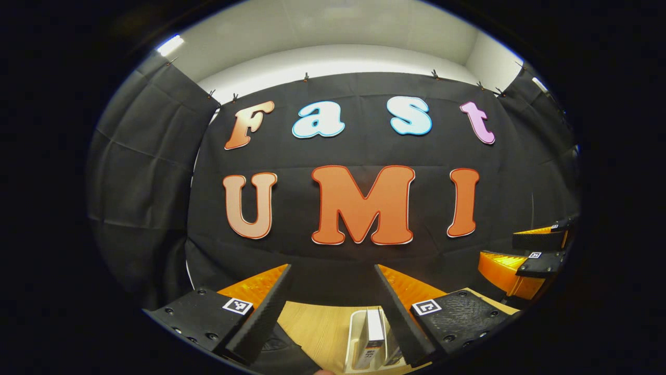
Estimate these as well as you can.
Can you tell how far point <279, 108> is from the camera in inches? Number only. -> 29.0
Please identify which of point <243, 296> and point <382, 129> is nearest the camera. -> point <243, 296>
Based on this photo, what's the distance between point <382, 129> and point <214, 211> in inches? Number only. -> 38.1
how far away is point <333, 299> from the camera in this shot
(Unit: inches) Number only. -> 24.2
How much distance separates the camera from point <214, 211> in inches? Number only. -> 29.6
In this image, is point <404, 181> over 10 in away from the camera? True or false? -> true
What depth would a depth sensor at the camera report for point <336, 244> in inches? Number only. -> 23.6
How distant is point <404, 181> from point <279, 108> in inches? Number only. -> 28.3
